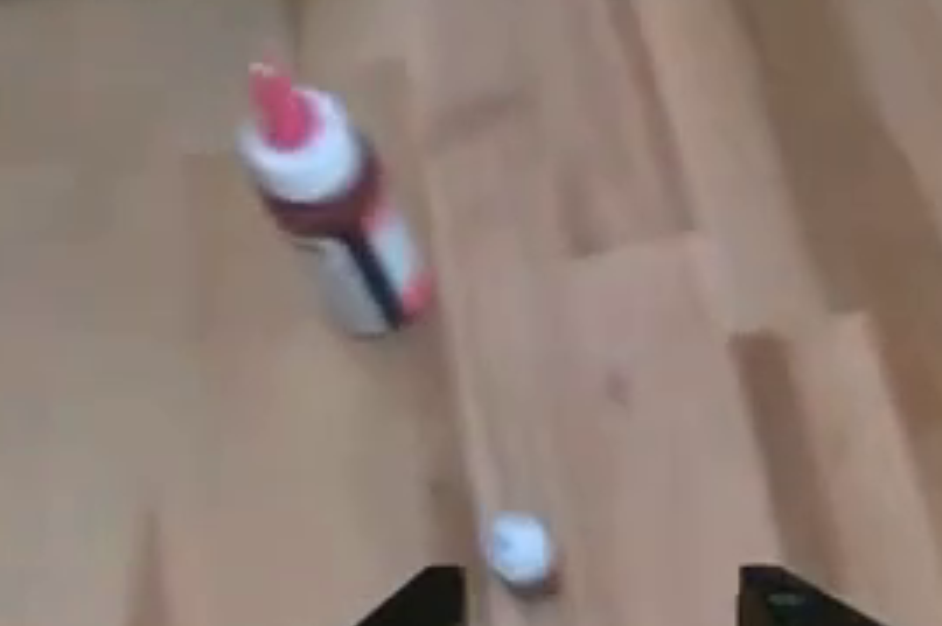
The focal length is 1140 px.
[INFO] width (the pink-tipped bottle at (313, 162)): 2.9 centimeters.
